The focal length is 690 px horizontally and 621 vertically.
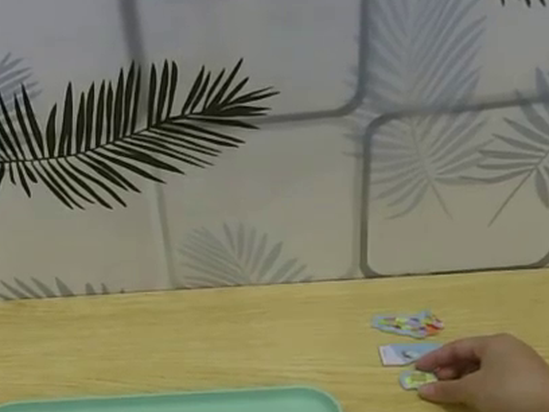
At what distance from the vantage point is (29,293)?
70.4 centimetres

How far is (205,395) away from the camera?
1.883 feet

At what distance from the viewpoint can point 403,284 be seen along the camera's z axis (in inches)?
28.48

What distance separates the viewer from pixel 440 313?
0.68m

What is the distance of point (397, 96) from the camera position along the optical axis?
2.097 feet

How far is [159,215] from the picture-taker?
2.231 ft

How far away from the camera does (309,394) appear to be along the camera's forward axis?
1.890 feet
